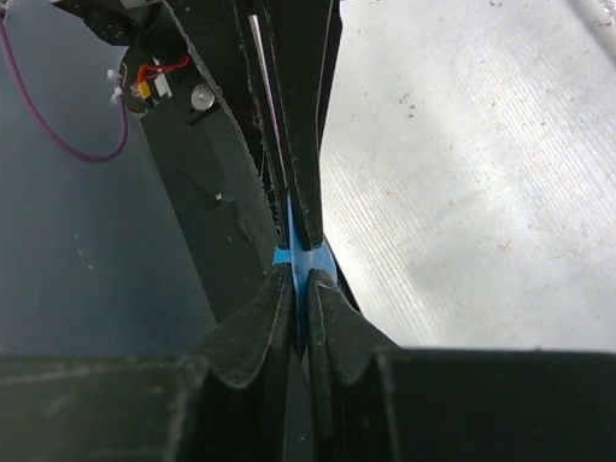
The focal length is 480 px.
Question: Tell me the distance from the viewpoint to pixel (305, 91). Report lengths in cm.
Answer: Estimated at 11.1 centimetres.

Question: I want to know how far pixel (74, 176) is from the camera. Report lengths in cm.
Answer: Approximately 56.8 centimetres.

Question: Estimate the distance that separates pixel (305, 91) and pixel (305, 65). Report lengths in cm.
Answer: It's about 0.6 centimetres.

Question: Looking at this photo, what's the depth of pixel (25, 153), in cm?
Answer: The camera is 61.3 centimetres from pixel (25, 153).

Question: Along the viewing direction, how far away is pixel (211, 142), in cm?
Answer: It's 47.8 centimetres away.

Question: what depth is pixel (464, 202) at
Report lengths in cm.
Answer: About 37.1 centimetres.

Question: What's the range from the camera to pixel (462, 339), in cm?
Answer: About 36.3 centimetres.

